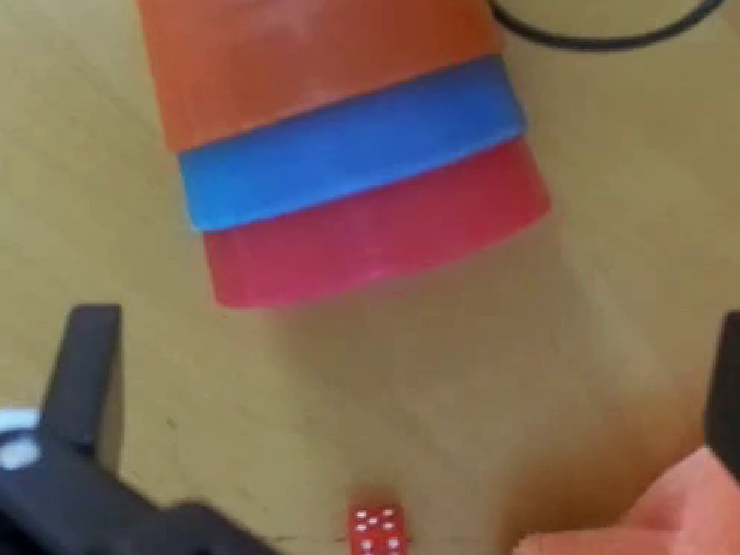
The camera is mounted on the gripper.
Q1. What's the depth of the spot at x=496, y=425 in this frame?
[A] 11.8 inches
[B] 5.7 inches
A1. A

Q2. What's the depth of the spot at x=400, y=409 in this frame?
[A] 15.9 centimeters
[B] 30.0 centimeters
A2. B

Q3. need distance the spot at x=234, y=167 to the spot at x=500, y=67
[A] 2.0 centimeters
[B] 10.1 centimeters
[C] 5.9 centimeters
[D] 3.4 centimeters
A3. C

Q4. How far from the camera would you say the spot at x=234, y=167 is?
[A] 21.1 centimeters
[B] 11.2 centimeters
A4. A

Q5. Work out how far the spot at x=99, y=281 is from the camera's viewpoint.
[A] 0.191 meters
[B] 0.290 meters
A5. B

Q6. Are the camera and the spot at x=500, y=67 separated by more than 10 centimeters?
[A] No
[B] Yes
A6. B

